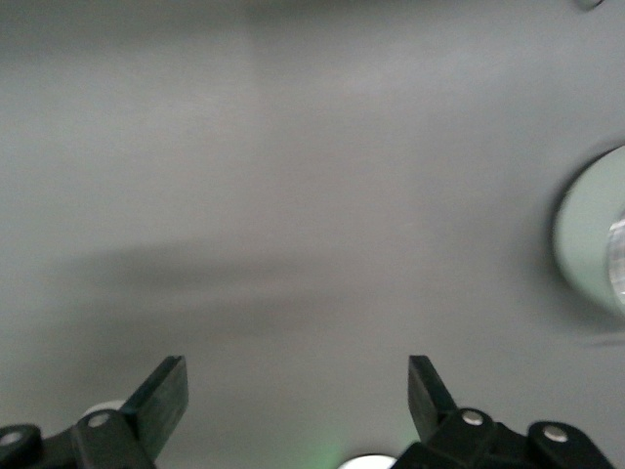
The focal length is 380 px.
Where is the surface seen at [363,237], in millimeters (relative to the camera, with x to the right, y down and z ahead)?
(75, 3, 585)

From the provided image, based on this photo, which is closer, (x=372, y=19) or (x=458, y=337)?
(x=372, y=19)

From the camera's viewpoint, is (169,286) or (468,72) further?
(169,286)

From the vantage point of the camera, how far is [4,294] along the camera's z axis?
2.105ft

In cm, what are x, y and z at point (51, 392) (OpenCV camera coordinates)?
(-48.7, 28.9, 69.1)

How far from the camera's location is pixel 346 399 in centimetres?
65.8

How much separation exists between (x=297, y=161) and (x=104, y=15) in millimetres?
340

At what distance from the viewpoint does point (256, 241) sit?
0.596 meters

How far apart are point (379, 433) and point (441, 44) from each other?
0.637 m

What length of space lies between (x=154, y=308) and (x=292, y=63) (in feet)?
1.475

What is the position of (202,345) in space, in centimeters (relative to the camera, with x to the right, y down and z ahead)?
(-19.3, 18.8, 64.7)

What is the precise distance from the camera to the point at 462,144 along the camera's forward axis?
1.778 feet

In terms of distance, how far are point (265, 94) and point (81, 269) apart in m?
0.419

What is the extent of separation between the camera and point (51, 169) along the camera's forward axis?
587 mm

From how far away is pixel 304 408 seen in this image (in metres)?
0.668

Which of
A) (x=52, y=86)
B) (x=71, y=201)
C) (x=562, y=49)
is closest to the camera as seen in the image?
(x=562, y=49)

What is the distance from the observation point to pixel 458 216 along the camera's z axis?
568 millimetres

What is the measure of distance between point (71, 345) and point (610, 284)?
0.830m

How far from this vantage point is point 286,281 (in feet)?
2.001

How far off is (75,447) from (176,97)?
1.764 ft

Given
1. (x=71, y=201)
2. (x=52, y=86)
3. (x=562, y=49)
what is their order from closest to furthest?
(x=562, y=49) < (x=52, y=86) < (x=71, y=201)

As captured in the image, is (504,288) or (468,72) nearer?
(468,72)

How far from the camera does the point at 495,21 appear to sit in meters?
0.501
